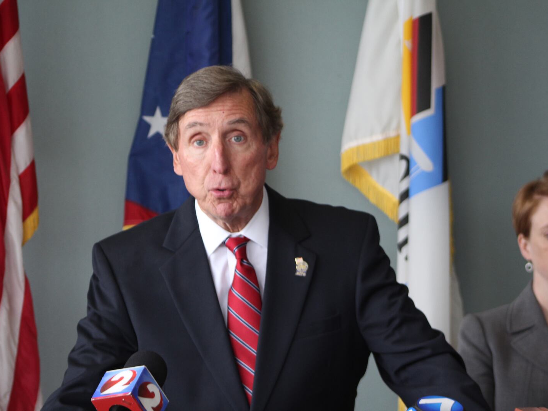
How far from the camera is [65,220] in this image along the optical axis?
10.8 feet

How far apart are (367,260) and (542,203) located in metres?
0.89

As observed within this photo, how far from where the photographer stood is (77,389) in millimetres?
1653

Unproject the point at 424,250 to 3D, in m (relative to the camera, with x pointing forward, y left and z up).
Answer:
(3.03, -0.69, -0.21)

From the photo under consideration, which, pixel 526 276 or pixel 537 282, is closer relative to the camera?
pixel 537 282

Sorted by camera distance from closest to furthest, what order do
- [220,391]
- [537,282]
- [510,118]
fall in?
[220,391] < [537,282] < [510,118]

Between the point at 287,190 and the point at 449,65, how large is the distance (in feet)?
3.57

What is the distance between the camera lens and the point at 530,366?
7.51 ft

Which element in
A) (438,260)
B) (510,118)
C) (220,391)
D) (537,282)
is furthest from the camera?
(510,118)

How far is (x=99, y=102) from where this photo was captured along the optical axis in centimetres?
332

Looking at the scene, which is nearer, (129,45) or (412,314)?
(412,314)

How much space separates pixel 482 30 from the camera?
11.6 ft

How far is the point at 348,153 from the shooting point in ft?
10.7

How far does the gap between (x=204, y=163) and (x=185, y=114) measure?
5.8 inches

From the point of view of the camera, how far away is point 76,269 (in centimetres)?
330

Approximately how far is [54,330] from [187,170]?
1802mm

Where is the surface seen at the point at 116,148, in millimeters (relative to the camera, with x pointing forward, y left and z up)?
(3325, 782, 281)

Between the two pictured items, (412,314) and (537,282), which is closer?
(412,314)

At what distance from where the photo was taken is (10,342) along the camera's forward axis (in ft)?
9.53

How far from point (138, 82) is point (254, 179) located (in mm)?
1672

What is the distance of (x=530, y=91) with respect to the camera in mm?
3571

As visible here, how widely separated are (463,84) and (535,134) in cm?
48

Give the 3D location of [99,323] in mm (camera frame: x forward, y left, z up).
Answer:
(1817, 473, -320)
